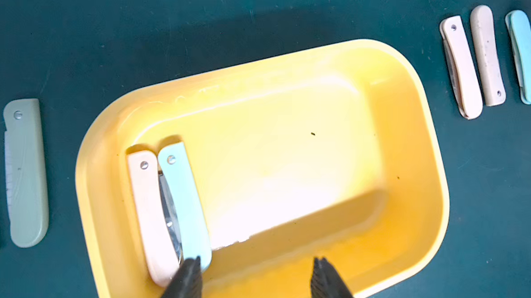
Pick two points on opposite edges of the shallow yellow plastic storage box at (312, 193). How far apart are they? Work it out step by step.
True size ≈ 23.8 cm
Opposite edges: (88, 249), (441, 161)
Apparent size = √((441 − 88)² + (249 − 161)²) = 364 px
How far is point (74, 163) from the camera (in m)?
0.228
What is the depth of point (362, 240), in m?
0.250
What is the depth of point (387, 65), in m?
0.224
